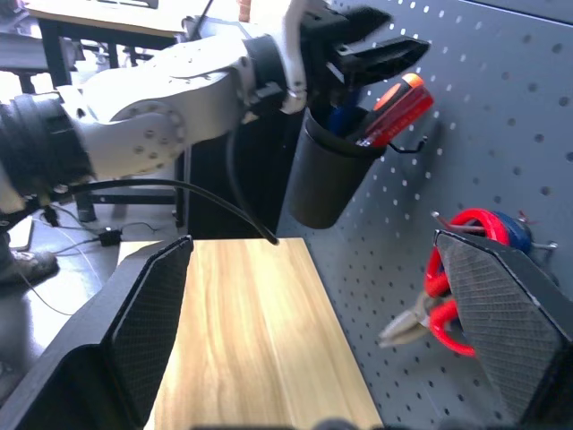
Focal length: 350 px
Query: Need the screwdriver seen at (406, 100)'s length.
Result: 6.9 cm
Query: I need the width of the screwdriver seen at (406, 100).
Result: 3.2 cm
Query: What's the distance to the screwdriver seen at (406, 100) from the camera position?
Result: 28.7 cm
